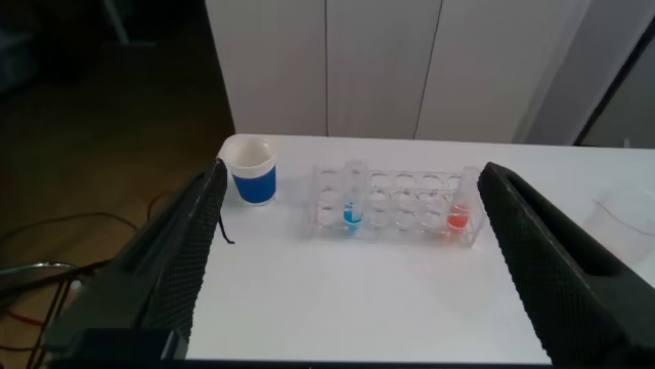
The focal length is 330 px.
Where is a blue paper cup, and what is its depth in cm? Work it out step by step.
Location: (251, 152)
Opposite edges: (248, 202), (250, 136)
Apparent size = √((250 - 248)² + (202 - 136)²) = 66 px
True size ≈ 10.3 cm
Distance = focal length · true size / apparent size = 330 · 10.3 / 66 = 51.5 cm
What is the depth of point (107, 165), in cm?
183.3
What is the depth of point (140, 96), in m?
2.370
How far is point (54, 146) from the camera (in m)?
1.987
